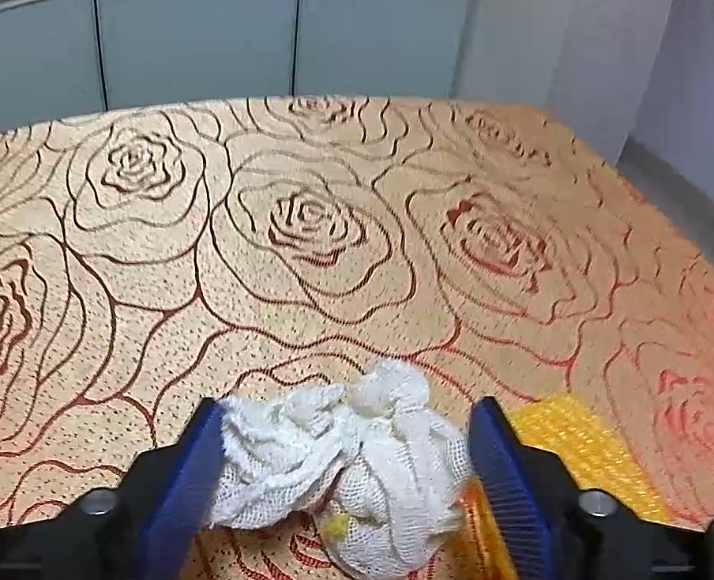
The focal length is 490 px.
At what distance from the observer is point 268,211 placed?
0.246 m

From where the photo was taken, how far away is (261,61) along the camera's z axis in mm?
828

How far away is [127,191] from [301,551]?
210 millimetres

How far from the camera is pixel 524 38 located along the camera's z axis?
2.620 feet

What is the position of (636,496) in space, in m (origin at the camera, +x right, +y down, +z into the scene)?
(0.092, 0.068, 0.131)

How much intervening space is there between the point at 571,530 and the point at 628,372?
0.494ft

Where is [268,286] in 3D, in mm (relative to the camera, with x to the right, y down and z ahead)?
(-38, -2, 206)

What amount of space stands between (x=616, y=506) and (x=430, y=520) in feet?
0.178

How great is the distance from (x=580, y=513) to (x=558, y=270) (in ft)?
0.615

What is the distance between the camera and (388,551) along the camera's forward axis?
11.4cm

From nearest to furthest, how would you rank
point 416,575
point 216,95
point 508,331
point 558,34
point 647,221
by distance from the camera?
point 416,575 → point 508,331 → point 647,221 → point 558,34 → point 216,95

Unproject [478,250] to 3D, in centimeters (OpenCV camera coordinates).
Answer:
(6.2, -2.0, 24.2)

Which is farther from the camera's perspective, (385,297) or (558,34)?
(558,34)

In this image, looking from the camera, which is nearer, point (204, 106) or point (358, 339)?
point (358, 339)

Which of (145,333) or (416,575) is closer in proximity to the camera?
(416,575)

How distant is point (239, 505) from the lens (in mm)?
102

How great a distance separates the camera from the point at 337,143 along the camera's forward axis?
307 millimetres

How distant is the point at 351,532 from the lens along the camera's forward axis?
0.115m

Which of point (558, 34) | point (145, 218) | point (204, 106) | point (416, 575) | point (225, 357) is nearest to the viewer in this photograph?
point (416, 575)

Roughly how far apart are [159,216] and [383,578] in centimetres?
19.8

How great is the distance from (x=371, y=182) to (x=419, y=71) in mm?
811

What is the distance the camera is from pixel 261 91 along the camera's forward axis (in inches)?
34.29

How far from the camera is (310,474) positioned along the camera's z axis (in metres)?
0.107
